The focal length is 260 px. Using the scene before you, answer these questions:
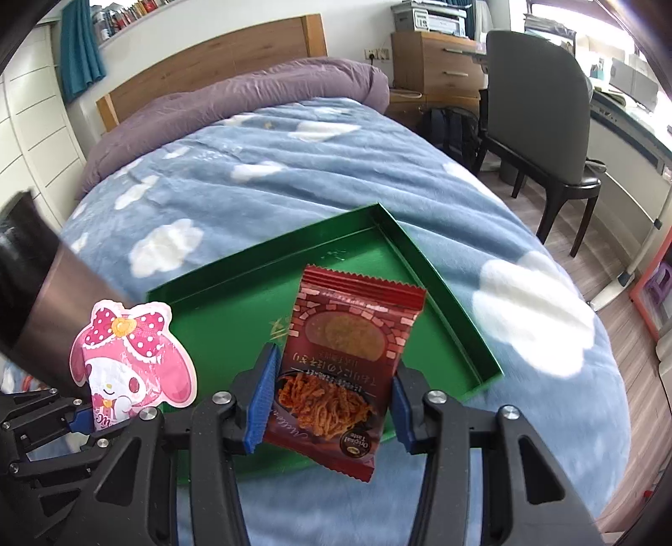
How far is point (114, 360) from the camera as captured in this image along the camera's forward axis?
106 mm

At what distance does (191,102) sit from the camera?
85.2cm

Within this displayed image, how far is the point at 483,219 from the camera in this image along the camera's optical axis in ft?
0.917

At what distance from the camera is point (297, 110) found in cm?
74.0

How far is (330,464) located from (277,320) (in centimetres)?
16.6

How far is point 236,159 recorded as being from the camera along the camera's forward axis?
507 mm

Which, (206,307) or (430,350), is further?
(206,307)

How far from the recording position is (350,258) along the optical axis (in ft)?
0.904

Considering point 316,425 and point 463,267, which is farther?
point 463,267

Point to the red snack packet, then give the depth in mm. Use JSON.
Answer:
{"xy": [340, 370], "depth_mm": 99}

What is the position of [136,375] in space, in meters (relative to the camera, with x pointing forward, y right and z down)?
(0.111, -0.110, 0.054)

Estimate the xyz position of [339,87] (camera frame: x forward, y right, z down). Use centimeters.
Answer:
(84.1, 4.8, -79.2)

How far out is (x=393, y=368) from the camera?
92 mm

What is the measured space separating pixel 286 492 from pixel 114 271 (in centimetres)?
42.8

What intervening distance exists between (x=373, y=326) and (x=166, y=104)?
156.0cm

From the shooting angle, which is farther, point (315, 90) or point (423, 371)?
point (315, 90)

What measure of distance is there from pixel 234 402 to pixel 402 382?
59mm

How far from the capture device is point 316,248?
29.2 cm
